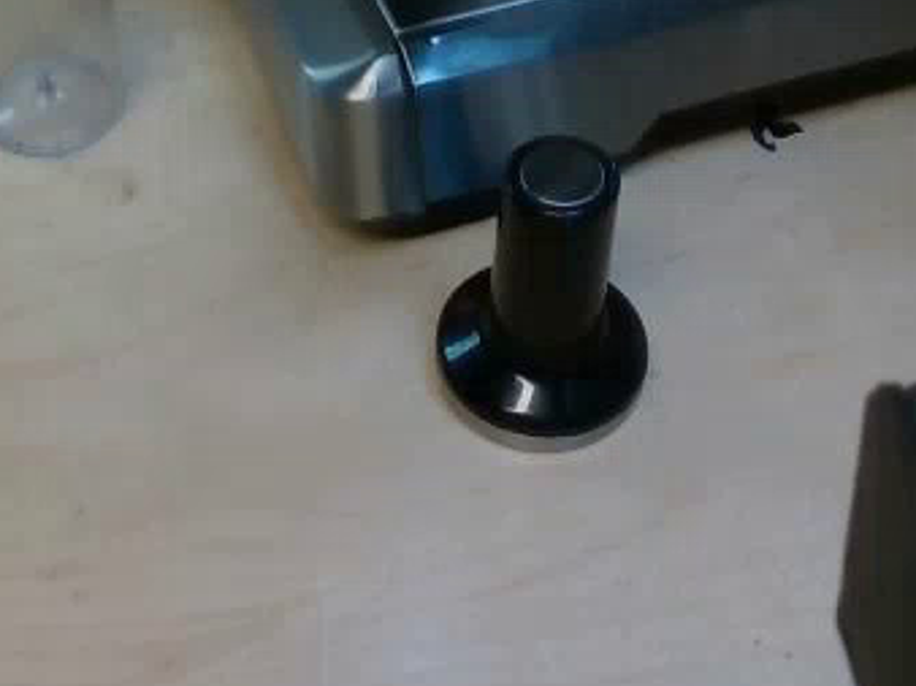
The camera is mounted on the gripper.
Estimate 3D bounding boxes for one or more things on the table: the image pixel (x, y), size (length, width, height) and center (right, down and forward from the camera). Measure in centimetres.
black coffee tamper: [540, 351], [4.8, 3.6, 7.1], [1.9, -1.0, 36.9] cm

